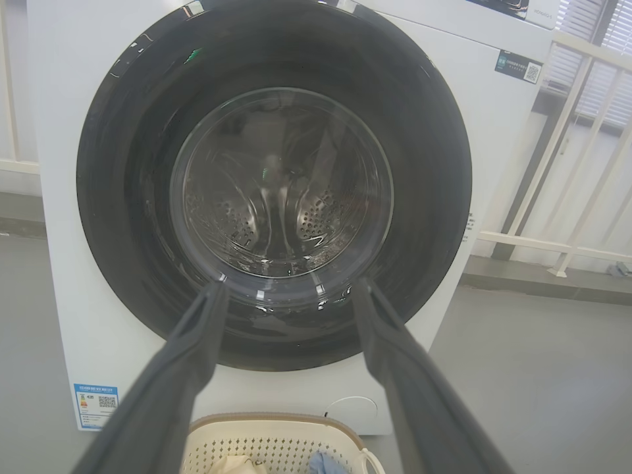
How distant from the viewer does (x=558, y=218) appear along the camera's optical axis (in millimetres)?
1456

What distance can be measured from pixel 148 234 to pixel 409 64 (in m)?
0.350

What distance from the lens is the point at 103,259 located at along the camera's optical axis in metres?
0.369

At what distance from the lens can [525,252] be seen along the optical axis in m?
1.596

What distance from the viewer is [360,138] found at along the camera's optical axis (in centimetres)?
40.3

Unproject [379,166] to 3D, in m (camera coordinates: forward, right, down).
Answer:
(0.417, 0.079, -0.088)

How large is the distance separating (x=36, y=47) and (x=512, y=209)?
5.287 ft

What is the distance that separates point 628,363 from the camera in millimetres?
1072

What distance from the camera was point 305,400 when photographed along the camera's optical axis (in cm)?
56.6

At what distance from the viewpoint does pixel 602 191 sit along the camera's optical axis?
53.60 inches

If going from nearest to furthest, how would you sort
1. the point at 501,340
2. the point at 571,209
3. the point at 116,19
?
the point at 116,19
the point at 501,340
the point at 571,209

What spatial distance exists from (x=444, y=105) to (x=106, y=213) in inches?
15.48

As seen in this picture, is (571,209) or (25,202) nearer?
(25,202)

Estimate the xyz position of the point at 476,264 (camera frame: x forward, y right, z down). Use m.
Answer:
(1.483, 0.701, 0.122)

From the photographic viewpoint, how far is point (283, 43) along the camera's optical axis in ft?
1.060

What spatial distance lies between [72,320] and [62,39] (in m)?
0.346

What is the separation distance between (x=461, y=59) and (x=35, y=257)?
1.208m

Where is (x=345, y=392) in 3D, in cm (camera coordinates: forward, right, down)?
(57.4, 5.0, 26.9)

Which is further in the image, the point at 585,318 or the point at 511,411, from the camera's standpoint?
the point at 585,318

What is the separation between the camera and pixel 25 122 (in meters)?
0.962

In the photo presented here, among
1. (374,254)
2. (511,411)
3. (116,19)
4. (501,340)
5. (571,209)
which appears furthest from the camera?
(571,209)

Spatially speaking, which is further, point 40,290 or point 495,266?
point 495,266

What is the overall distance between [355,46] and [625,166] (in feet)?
5.189
